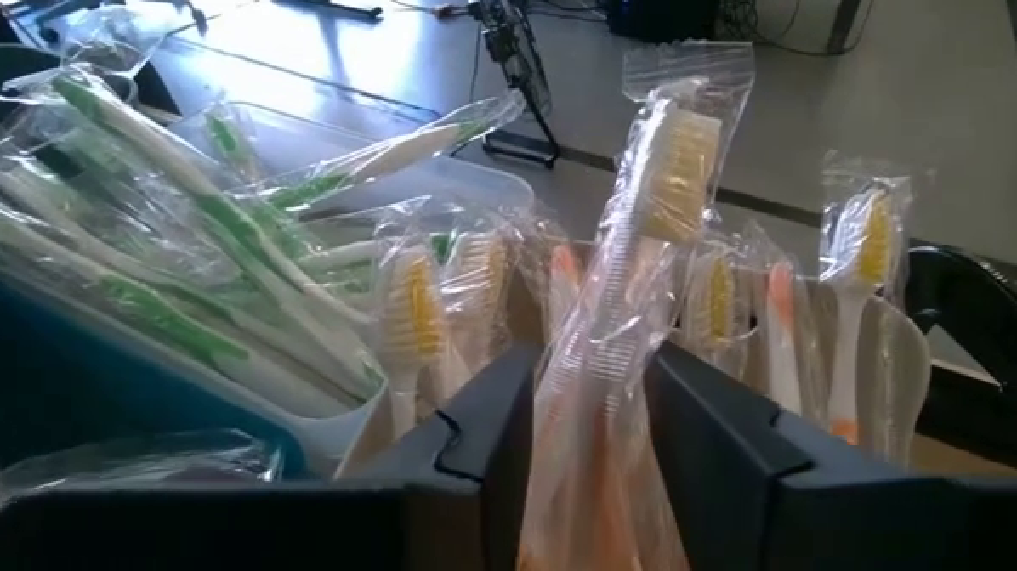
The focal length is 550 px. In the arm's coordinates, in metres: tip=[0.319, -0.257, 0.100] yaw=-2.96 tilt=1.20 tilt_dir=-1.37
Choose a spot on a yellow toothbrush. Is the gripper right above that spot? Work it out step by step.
Yellow toothbrush: at (857, 274)
Where the gripper would land: (598, 376)
Gap right in the image ≈ 0.072 m
Gap up in the image ≈ 0.039 m
Image right, in the arm's axes = (cos(yaw), sin(yaw)) = (cos(-2.96), sin(-2.96)) = (-0.984, -0.181)
Image up, in the arm's axes = (-sin(yaw), cos(yaw)) = (0.181, -0.984)
Move = gap right * image right + gap up * image up = 0.072 * (-0.984, -0.181) + 0.039 * (0.181, -0.984) = (-0.064, -0.051) m
Goal = tip + move = (0.319, -0.257) + (-0.064, -0.051) = (0.255, -0.308) m
Length of the move = sqrt((-0.064)^2 + (-0.051)^2) = 0.082 m
Lined up (within 0.02 m)? 0.082 >= 0.02, so no
